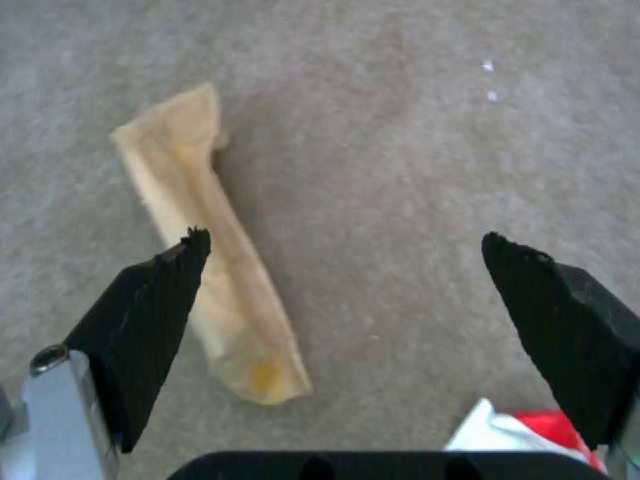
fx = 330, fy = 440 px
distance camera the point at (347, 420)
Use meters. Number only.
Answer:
0.242
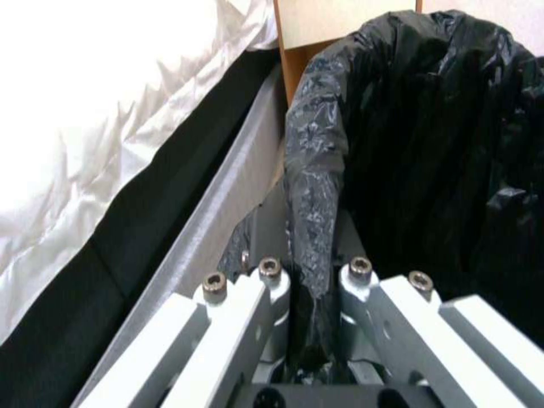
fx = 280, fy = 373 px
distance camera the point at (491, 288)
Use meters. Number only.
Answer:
0.200
